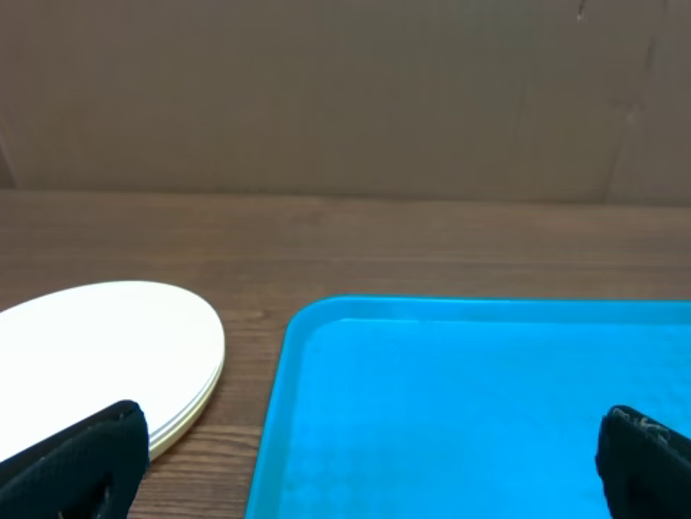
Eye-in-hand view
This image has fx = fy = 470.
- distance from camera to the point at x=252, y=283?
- 43.6 cm
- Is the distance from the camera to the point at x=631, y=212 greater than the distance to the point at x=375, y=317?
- yes
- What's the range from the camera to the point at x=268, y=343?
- 36.4 cm
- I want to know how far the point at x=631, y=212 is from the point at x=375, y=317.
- 41.2 cm
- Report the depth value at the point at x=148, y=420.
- 28.1 cm
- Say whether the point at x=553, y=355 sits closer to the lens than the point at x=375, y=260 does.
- yes
